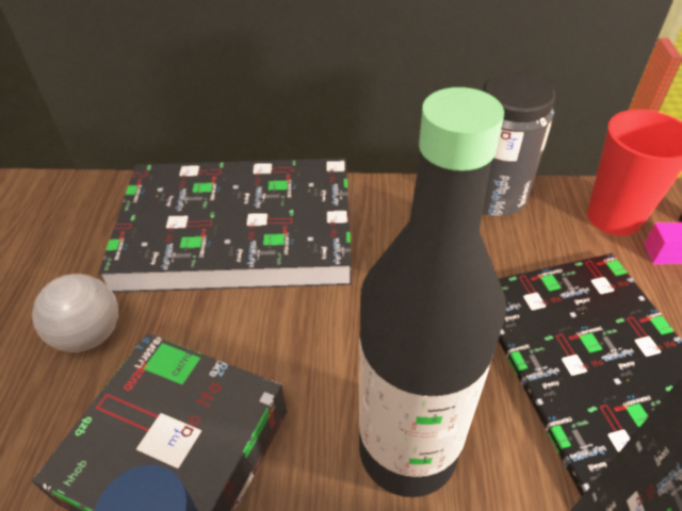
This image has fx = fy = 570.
Between the cup at <634, 172> and the box at <169, 428>, the distance is 18 inches.
Ranking the box at <169, 428> and the cup at <634, 172> by depth, the farther comes out as the cup.
From the look of it, the bottle at <432, 306> is 10 inches from the camera.
Seen from the camera, pixel <402, 447> lies at a depth of 14 inches.
The jar at <517, 139> is at a depth of 21 inches.
Comparing pixel <412, 168> and pixel <638, 323>, the more distant object is pixel <412, 168>.
From the lens, pixel <572, 208> is about 24 inches away.
In this image, the depth of pixel <530, 368> is roughly 18 inches.
